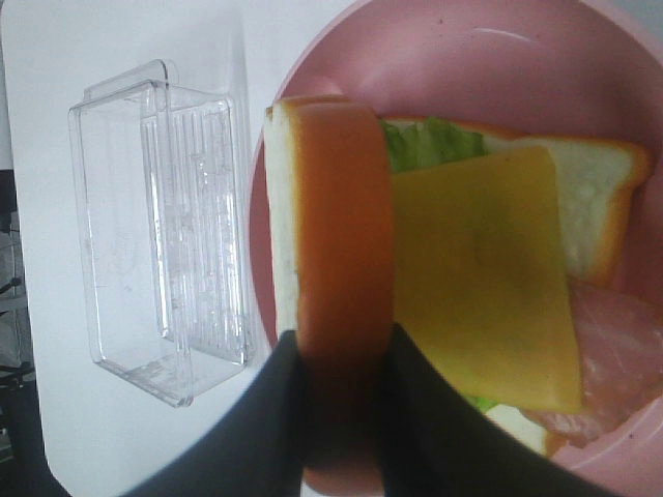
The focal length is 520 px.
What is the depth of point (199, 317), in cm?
36.9
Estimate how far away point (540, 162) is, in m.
0.16
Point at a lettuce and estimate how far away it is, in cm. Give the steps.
Location: (429, 142)
Endpoints: (430, 117), (437, 163)
Apparent size = √((437 − 430)² + (163 − 117)²) = 47 px
Real size ≈ 1.7 cm
Distance from the camera = focal length × real size / apparent size = 520 × 1.7 / 47 = 18.8 cm
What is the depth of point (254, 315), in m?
0.33
